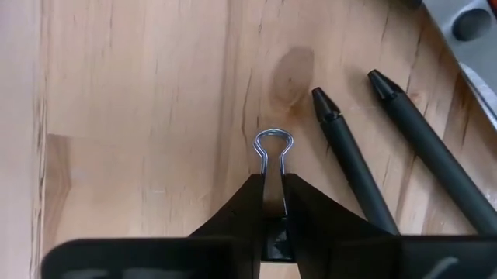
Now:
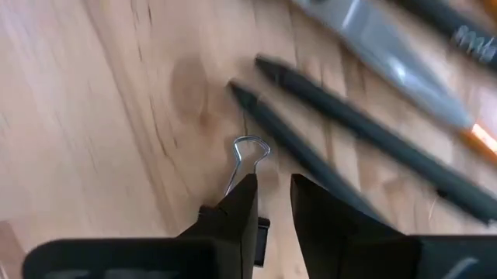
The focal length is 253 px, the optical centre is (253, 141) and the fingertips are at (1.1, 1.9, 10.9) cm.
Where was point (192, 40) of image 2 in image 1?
[314, 34]
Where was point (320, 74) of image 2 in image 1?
[424, 109]
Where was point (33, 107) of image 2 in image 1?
[140, 44]
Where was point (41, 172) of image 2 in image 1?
[119, 106]
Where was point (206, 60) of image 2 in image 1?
[319, 57]
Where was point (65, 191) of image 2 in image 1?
[133, 132]
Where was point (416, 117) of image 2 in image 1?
out of view
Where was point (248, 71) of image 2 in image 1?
[356, 83]
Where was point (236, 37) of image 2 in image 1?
[357, 47]
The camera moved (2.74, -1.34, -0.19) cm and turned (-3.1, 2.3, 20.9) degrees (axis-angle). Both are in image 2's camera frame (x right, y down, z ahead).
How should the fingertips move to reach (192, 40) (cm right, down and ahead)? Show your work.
Same point in image 1: (314, 34)
Lens distortion: small
Without the rotation = (314, 34) rotated by (3.1, -2.3, -20.9) degrees = (260, 5)
Parallax in x = 260 - 192 = 68 px
Pixels from centre = 260 - 253 = 7 px
Depth = (focal length · move right - pixels from centre · move ahead) / parallax = (253 · 2.74 - 7 · (-0.19)) / 68 = (693.22 - (-1.33)) / 68 = 694.55 / 68 = 10.2 cm
Right of the camera = (x - centre x) · depth / focal length = (192 - 253) · 10.2 / 253 = -2.5 cm
Down from the camera = (y - centre y) · depth / focal length = (40 - 141) · 10.2 / 253 = -4.1 cm
Offset = (right, down, depth) - fingertips = (-2.5, -4.1, 10.2) - (1.1, 1.9, 10.9) = (-3.6, -6.0, -0.7) cm
Would the fingertips close on that exact spot? no
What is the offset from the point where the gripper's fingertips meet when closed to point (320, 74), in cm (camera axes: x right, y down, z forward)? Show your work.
Same point in image 1: (424, 109)
Lens distortion: small
Without the rotation = (424, 109) rotated by (3.1, -2.3, -20.9) degrees = (387, 39)
Parallax in x = 387 - 320 = 67 px
Pixels from centre = 387 - 253 = 134 px
Depth = (focal length · move right - pixels from centre · move ahead) / parallax = (253 · 2.74 - 134 · (-0.19)) / 67 = (693.22 - (-25.46)) / 67 = 718.68 / 67 = 10.7 cm
Right of the camera = (x - centre x) · depth / focal length = (320 - 253) · 10.7 / 253 = 2.8 cm
Down from the camera = (y - centre y) · depth / focal length = (74 - 141) · 10.7 / 253 = -2.8 cm
Offset = (right, down, depth) - fingertips = (2.8, -2.8, 10.7) - (1.1, 1.9, 10.9) = (1.7, -4.7, -0.2) cm
Would the fingertips close on that exact spot? no
